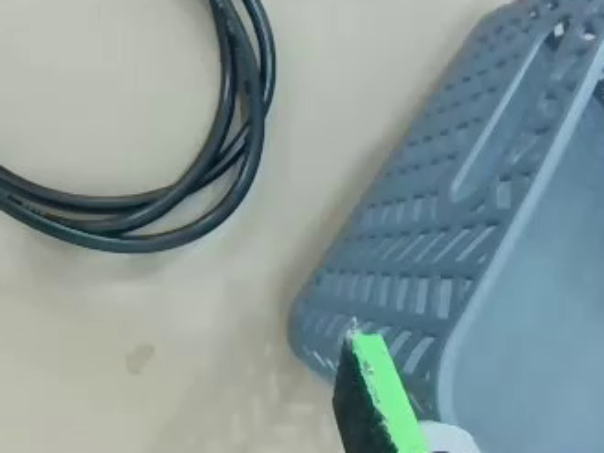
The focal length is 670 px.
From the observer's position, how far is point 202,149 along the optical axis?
252 millimetres

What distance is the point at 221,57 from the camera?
260mm

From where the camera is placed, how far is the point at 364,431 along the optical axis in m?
0.118

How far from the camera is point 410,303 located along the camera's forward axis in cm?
18.8

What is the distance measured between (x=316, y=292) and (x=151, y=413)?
0.080 m

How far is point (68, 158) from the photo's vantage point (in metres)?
0.241

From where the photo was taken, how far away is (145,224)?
0.798ft

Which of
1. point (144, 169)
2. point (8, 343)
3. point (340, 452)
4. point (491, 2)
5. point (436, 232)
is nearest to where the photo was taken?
point (436, 232)

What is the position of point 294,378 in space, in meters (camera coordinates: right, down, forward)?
(-0.003, 0.063, 0.271)

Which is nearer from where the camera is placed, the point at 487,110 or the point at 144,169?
the point at 487,110

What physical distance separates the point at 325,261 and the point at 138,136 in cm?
8.9

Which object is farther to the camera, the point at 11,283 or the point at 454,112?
the point at 454,112

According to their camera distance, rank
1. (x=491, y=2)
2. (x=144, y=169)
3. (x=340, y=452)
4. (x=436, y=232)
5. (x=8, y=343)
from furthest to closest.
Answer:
1. (x=491, y=2)
2. (x=340, y=452)
3. (x=144, y=169)
4. (x=8, y=343)
5. (x=436, y=232)

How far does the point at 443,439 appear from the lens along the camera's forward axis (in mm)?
105

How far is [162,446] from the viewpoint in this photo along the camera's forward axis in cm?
25.0

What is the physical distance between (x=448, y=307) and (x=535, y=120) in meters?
0.065

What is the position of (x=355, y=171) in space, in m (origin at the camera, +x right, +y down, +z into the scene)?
(0.023, -0.023, 0.285)

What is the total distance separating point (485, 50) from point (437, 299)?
0.482 ft

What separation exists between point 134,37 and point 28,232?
0.284 feet

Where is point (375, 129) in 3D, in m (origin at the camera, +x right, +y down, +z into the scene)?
(0.032, -0.042, 0.289)

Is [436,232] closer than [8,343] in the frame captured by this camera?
Yes

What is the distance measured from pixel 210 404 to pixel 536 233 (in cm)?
17.5

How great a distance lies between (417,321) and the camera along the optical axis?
177mm
